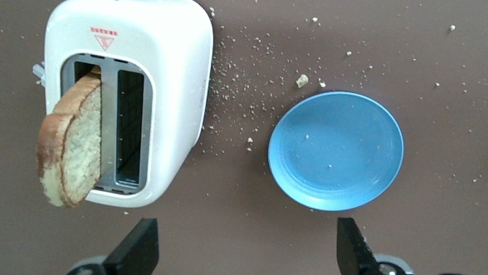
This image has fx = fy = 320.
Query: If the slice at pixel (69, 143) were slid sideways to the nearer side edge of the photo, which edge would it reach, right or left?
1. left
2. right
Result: 1. left
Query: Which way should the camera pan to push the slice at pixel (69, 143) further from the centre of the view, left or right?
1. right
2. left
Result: 1. right
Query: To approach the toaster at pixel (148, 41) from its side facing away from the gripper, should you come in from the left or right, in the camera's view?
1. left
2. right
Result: 1. left
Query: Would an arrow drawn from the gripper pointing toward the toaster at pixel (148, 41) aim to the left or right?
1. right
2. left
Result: 2. left
